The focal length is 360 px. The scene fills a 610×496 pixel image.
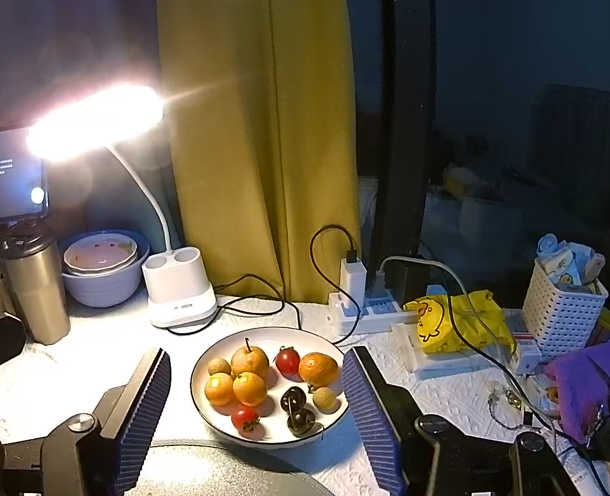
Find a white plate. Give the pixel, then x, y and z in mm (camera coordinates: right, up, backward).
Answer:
(271, 427), at (-29, -180, -327)

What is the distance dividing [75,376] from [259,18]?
48.5 centimetres

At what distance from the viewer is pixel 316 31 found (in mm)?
343

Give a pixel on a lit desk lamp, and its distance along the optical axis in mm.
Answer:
[97, 118], 287 mm

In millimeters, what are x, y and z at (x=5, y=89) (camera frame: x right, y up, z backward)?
(-486, 276, -398)

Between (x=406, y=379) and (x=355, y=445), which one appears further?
(x=406, y=379)

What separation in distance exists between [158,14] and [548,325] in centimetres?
63.0

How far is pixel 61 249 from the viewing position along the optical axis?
477mm

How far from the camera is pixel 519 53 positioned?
0.421 metres

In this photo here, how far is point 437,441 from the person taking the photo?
0.069 meters

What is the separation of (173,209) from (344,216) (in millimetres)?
258

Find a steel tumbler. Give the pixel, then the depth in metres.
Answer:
(35, 279), 0.349 metres

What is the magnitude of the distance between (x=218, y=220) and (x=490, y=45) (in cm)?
48.7

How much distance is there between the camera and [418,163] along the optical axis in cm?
49.3

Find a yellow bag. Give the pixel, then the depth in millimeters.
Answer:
[459, 323], 397 millimeters

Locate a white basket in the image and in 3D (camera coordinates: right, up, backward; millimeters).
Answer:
(562, 306), at (330, -69, -364)

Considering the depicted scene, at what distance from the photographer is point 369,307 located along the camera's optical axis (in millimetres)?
491

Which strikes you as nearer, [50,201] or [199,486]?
[199,486]

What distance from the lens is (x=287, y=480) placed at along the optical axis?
27.6 centimetres

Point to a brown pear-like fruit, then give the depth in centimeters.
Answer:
(248, 359), 36.8 centimeters

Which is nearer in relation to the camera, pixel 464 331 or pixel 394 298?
pixel 464 331

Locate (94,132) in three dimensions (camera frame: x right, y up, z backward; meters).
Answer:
(-0.206, 0.119, -0.301)

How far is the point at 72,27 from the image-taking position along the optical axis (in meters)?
0.381
